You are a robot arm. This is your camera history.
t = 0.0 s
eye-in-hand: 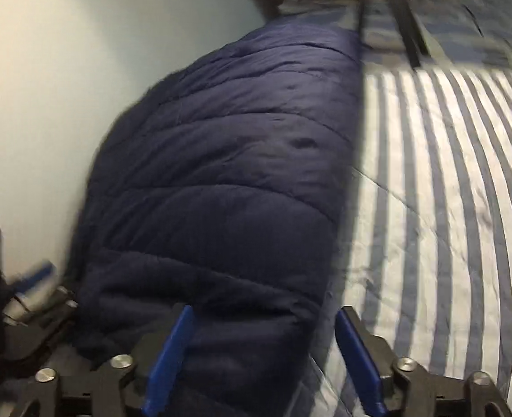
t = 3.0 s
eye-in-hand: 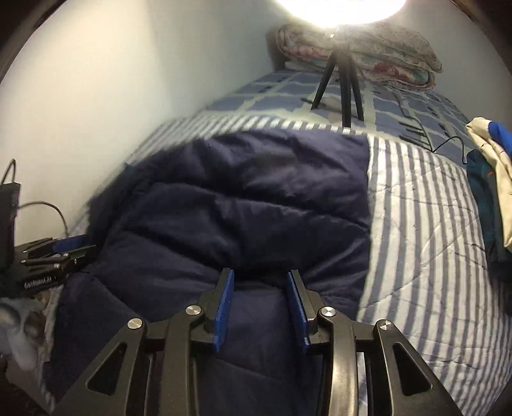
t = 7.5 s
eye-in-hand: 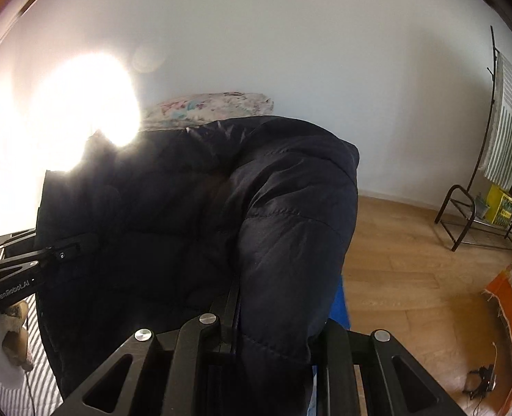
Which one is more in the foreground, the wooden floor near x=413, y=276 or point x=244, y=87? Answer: The wooden floor near x=413, y=276
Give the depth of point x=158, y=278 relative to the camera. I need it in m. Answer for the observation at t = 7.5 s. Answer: 0.154 m
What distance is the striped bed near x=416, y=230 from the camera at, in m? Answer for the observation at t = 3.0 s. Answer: 0.163 m
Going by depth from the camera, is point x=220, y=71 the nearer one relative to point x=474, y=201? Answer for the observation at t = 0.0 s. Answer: No
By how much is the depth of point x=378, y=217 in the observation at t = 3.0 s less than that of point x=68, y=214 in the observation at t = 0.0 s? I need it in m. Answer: 0.207 m
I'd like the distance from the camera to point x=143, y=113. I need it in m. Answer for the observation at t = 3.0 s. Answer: 0.418 m
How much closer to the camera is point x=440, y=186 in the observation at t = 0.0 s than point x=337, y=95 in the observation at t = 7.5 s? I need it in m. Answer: 0.941 m
